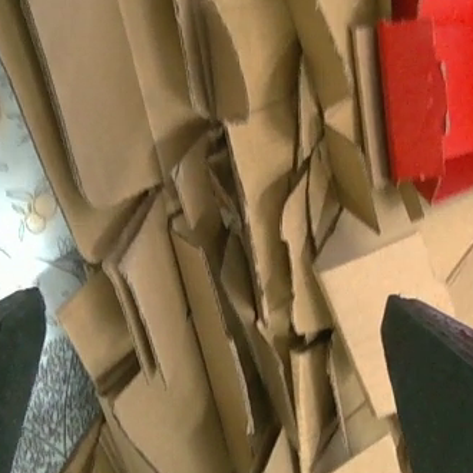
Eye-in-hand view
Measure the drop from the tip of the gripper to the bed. 0.11 m
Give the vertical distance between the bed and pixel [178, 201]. 0.03 m
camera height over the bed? 0.21 m
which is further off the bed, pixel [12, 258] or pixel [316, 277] pixel [316, 277]
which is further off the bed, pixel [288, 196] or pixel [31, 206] pixel [288, 196]
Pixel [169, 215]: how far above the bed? 0.03 m
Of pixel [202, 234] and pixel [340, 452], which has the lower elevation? pixel [202, 234]
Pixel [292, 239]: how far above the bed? 0.05 m
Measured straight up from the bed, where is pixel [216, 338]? 0.04 m
